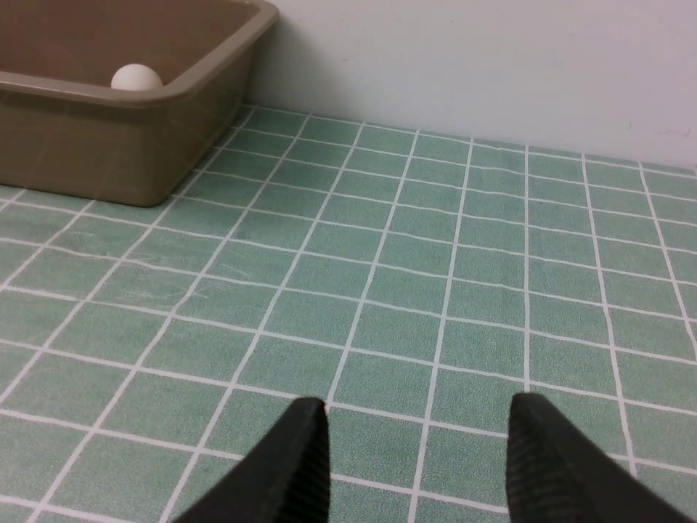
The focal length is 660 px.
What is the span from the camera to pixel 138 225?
431 millimetres

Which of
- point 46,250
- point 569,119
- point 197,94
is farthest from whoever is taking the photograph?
point 569,119

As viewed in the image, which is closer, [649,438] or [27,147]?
[649,438]

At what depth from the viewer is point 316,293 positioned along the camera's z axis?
38.5 centimetres

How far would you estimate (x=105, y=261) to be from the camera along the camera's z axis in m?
0.397

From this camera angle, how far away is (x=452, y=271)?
0.411m

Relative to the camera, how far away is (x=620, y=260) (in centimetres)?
43.2

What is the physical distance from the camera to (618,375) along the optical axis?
341mm

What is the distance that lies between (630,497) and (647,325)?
1.088 ft

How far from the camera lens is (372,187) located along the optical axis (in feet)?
1.617

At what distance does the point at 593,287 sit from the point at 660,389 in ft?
0.287

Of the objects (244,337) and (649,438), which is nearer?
(649,438)

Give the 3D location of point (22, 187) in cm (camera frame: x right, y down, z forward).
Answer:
(-21.4, -4.9, 45.7)

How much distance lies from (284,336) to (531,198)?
0.240 meters

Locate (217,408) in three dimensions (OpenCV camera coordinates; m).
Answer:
(-0.060, 0.068, 0.309)

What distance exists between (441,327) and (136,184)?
21.3 centimetres

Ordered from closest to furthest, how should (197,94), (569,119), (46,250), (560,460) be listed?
(560,460) → (46,250) → (197,94) → (569,119)

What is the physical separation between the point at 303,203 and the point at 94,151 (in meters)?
0.134

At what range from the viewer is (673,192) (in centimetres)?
51.6

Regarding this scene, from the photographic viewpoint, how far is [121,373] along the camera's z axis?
1.066 ft

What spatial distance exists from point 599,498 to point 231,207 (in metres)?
0.399

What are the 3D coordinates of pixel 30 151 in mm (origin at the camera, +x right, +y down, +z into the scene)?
(-193, -67, 423)

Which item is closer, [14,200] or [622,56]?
[14,200]
